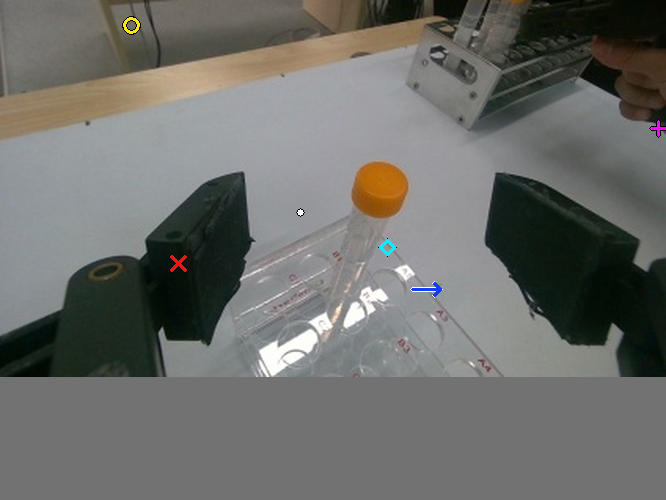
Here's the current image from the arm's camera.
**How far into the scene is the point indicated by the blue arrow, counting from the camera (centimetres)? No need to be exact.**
24 centimetres

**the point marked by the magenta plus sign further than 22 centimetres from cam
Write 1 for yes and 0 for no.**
1

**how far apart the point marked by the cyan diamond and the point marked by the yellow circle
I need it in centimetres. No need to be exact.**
202 centimetres

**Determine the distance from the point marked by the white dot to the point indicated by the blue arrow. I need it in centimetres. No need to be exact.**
12 centimetres

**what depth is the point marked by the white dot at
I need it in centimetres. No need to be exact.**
26 centimetres

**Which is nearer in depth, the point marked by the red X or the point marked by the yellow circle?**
the point marked by the red X

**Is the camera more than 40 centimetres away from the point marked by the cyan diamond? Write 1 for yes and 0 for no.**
0

